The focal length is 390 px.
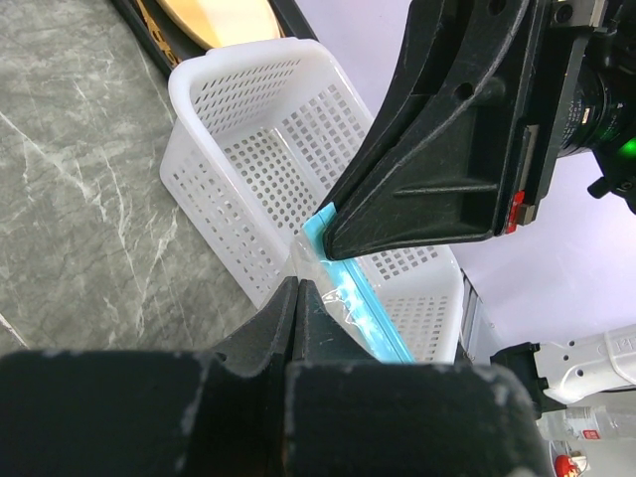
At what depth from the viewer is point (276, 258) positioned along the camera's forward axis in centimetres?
27.6

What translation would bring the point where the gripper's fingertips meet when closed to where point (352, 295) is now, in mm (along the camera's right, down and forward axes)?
(21, 5, 11)

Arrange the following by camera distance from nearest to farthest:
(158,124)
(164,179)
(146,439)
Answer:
(146,439) → (164,179) → (158,124)

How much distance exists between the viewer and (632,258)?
2.174 feet

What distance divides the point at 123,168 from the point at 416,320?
0.34m

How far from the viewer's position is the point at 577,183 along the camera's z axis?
0.64 meters

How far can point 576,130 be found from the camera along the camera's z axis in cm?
18.8

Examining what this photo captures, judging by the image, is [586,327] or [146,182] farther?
[586,327]

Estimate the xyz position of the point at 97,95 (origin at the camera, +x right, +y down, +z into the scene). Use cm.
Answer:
(-18.3, -12.1, 32.2)

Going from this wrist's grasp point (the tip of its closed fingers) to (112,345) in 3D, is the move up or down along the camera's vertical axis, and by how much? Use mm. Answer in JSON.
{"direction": "down", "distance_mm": 54}

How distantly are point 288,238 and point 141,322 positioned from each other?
0.606ft

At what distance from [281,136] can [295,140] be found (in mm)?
18

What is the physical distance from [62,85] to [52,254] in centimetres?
14.1

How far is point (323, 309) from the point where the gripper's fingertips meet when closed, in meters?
0.04

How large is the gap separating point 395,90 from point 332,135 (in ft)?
0.96

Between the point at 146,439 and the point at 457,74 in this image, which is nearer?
the point at 146,439

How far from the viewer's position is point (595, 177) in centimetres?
62.9

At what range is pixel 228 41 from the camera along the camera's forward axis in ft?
1.53

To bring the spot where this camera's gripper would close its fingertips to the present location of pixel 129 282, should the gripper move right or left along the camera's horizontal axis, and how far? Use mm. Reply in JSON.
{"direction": "left", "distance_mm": 133}

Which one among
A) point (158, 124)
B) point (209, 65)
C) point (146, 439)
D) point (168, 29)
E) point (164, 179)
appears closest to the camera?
point (146, 439)

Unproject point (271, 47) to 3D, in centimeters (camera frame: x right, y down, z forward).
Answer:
(-4.0, -17.1, 34.1)

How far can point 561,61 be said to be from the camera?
5.87 inches

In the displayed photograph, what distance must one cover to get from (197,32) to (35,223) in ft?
0.93

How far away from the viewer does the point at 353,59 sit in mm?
703

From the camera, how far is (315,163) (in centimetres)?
47.7

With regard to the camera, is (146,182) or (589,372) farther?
(589,372)

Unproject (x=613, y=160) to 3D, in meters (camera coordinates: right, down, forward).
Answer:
(0.176, -0.048, 0.228)
